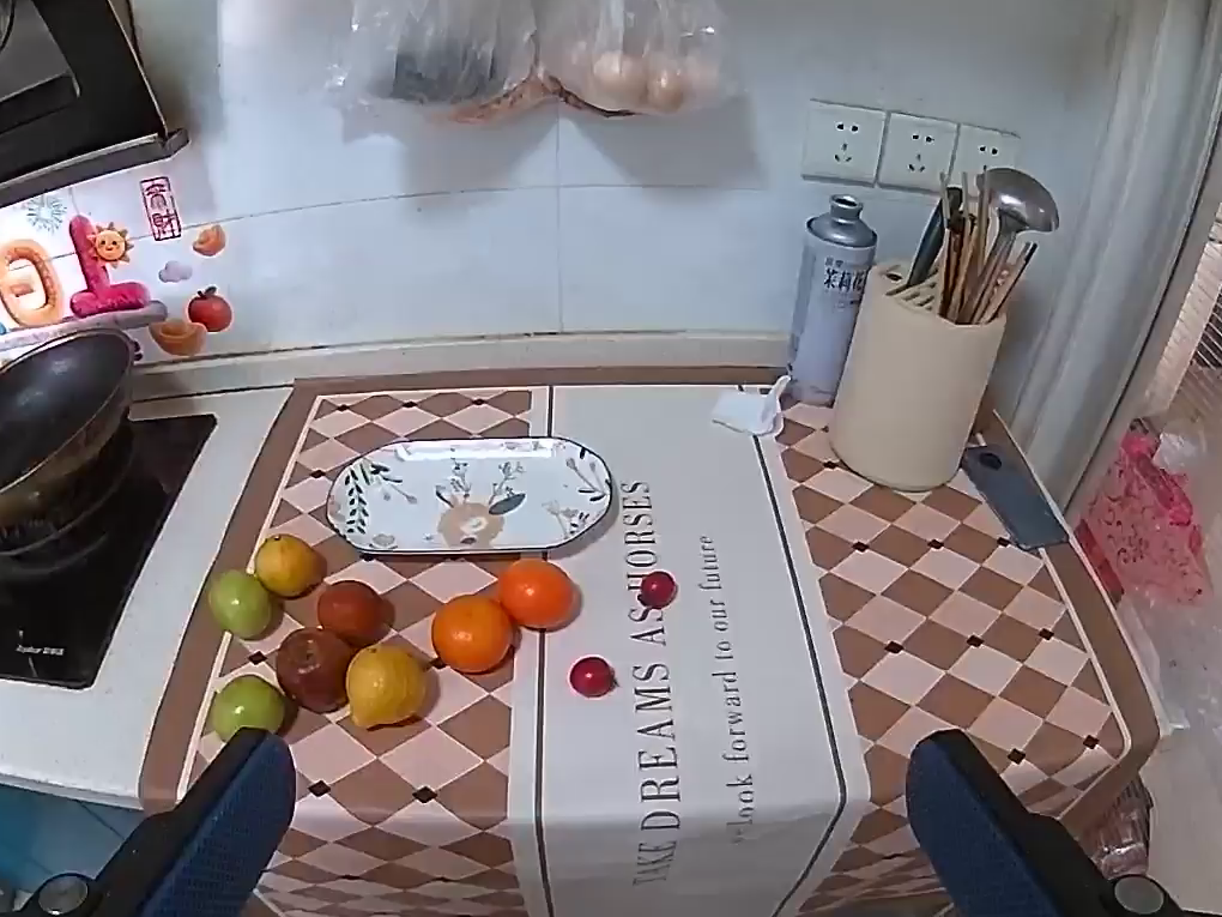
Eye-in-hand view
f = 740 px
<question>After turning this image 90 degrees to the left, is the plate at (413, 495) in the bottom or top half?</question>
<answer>bottom</answer>
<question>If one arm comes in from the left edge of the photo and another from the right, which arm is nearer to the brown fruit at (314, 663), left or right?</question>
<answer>left</answer>
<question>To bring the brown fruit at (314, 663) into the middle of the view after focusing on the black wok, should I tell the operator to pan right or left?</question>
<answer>right</answer>
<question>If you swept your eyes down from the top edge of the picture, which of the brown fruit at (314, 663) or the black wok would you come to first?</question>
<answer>the black wok</answer>
